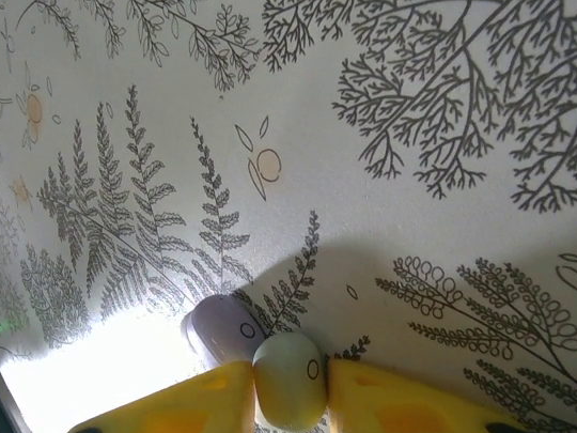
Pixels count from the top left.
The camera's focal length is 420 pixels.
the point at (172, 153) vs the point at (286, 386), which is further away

point at (172, 153)

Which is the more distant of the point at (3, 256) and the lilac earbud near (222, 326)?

point at (3, 256)

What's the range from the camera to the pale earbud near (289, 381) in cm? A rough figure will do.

9

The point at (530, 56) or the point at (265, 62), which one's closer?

point at (530, 56)

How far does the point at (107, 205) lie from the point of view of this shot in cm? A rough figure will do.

14

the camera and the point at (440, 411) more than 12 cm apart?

no

